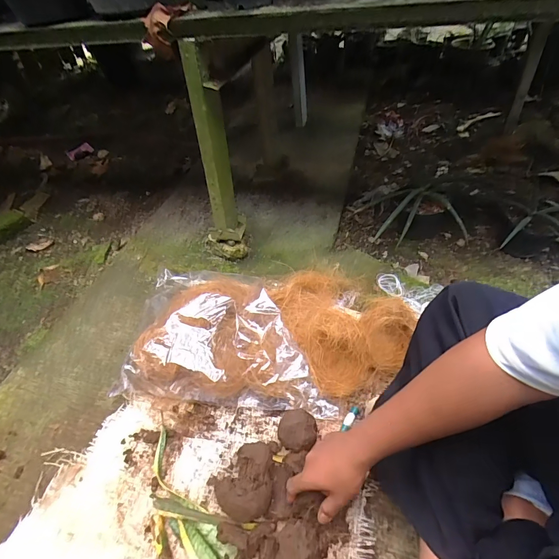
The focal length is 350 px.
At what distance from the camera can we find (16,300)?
100.8cm

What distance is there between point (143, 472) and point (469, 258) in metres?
0.92

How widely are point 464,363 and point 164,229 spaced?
95.2 centimetres

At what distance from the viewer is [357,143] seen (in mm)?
1388

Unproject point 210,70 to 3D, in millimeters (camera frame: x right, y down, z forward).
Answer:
(-132, -405, 684)

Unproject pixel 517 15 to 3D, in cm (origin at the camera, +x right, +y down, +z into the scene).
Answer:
(35.9, -39.7, 51.3)

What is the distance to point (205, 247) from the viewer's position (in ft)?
3.39

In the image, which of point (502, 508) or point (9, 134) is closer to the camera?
point (502, 508)

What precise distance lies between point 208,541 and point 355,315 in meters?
0.50

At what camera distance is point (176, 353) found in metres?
0.67

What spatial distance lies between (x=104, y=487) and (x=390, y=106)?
176.3 centimetres

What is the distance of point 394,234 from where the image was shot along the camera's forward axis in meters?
1.02

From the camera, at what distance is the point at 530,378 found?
31.0cm

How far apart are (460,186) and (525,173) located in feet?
0.79

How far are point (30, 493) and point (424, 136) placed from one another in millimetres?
1713

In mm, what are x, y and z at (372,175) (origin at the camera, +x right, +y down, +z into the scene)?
(373, -416, 1387)

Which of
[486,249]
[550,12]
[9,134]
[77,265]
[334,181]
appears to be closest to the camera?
[550,12]

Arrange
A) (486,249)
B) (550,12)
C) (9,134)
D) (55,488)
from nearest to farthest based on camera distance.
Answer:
(550,12) < (55,488) < (486,249) < (9,134)

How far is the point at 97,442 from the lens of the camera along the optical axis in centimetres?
66.7

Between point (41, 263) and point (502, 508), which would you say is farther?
point (41, 263)

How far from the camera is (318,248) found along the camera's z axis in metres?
0.98

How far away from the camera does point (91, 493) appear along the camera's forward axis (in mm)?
608

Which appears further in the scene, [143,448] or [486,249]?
[486,249]
